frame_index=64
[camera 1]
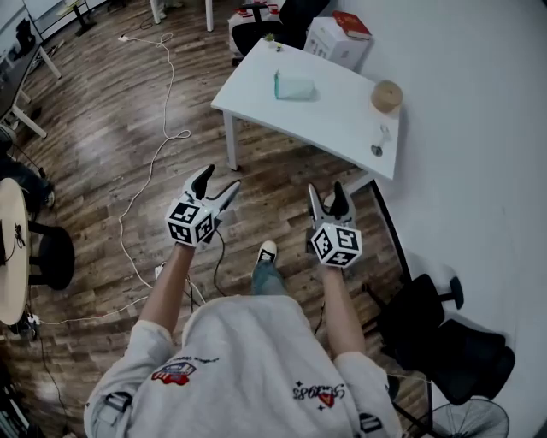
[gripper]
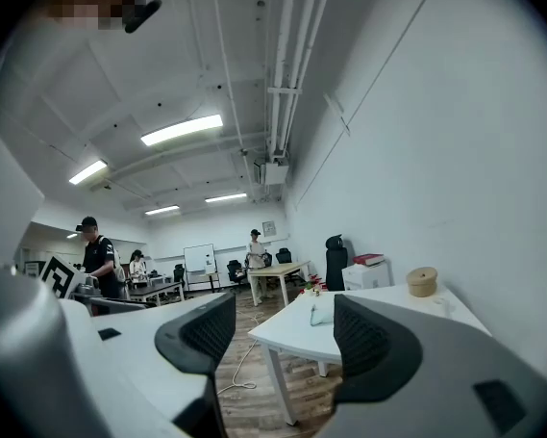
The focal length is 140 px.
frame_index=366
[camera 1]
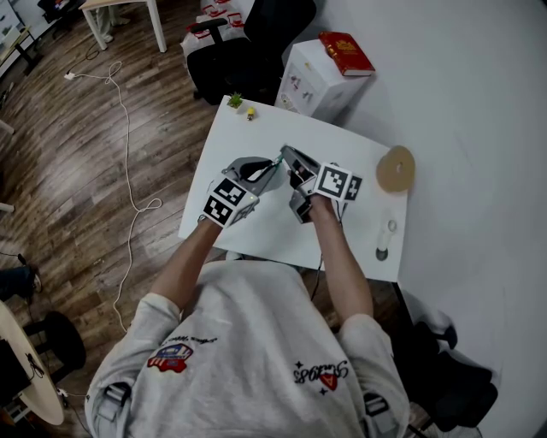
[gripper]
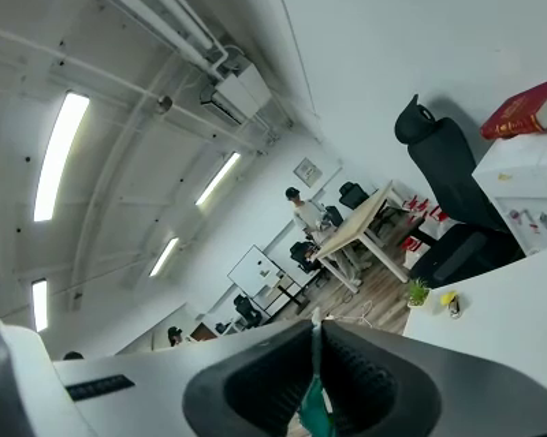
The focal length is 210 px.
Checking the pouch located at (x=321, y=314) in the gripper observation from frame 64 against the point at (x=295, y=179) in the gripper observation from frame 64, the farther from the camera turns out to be the point at (x=295, y=179) in the gripper observation from frame 64.
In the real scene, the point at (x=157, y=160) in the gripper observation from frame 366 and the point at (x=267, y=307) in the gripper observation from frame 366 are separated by 4.33 metres, point to point.
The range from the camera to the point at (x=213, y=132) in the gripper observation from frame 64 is 2.72 metres.
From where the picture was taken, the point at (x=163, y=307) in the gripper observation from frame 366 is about 5.57 metres away.
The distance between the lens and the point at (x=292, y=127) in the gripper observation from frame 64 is 2.89 metres.
